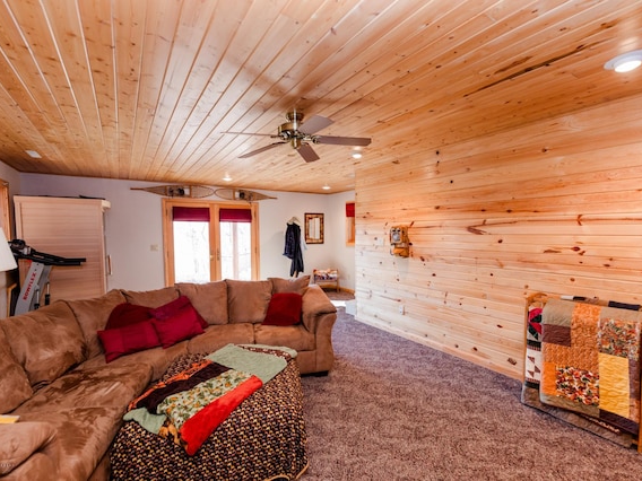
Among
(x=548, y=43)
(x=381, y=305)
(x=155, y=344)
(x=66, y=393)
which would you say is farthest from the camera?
(x=381, y=305)

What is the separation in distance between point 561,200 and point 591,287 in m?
0.74

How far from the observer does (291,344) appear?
117 inches

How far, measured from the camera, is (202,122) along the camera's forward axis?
2.52 m

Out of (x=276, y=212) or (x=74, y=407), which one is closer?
(x=74, y=407)

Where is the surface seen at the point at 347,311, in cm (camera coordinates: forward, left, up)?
(529, -44, -122)

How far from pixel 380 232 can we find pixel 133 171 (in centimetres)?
379

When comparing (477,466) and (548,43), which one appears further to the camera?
(477,466)

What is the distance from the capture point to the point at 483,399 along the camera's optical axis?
2.66 m

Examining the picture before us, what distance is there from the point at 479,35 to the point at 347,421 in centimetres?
255

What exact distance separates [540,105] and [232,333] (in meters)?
3.27

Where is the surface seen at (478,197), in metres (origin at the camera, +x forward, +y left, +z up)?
(3.26, -1.63, 0.45)

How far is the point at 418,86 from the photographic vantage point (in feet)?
6.59

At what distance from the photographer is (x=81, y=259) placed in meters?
3.83

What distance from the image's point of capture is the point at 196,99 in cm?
209

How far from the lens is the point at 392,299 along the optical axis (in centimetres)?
427

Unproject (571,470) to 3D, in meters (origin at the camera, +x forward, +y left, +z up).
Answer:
(1.90, -1.49, -1.38)

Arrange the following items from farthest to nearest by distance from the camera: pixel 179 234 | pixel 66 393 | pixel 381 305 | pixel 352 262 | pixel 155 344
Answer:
pixel 352 262 > pixel 179 234 > pixel 381 305 > pixel 155 344 > pixel 66 393

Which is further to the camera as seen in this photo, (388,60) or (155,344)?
(155,344)

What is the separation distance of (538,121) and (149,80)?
3.09m

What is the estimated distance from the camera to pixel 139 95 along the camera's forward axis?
79.4 inches

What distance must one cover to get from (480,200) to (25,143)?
472 centimetres

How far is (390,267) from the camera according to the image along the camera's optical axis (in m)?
4.30
